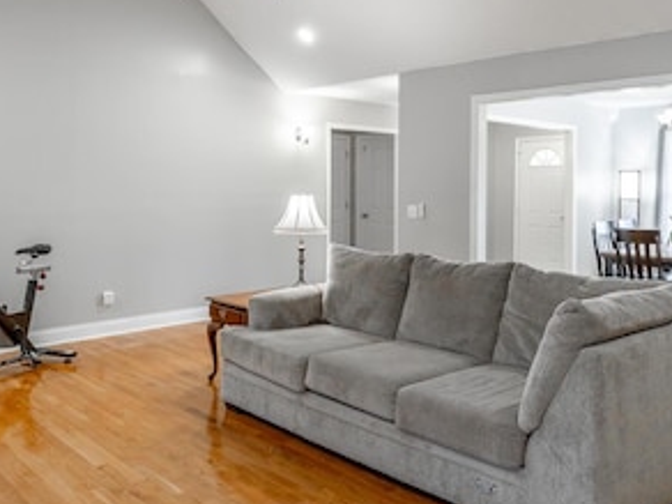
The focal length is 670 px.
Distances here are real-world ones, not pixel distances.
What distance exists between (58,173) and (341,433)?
3828mm

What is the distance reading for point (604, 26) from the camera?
4.40m

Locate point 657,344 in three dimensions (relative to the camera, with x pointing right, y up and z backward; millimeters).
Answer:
(1297, -370, -2569)

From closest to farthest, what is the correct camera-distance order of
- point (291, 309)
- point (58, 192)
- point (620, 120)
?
point (291, 309), point (58, 192), point (620, 120)

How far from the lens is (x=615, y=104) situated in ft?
26.8

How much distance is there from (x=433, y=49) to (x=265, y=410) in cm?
335

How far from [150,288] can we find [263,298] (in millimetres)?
2634

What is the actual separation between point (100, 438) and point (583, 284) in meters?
2.69

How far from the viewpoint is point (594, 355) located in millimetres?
2309

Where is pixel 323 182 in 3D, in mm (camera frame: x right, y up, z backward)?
(-113, 822, -7796)

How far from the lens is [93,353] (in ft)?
18.8

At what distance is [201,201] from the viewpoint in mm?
6816

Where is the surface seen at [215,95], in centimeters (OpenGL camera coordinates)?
(-118, 159, -679)

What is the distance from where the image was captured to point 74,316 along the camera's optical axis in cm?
613

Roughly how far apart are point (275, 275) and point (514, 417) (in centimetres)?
510

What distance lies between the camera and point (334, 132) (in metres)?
8.20

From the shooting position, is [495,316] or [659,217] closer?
[495,316]

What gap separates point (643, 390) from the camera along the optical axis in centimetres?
249

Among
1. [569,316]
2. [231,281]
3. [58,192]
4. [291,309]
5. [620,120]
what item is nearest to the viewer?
[569,316]

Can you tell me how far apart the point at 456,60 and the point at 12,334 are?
410 cm

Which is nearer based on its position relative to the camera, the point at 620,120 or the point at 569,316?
the point at 569,316

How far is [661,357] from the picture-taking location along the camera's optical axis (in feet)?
8.49
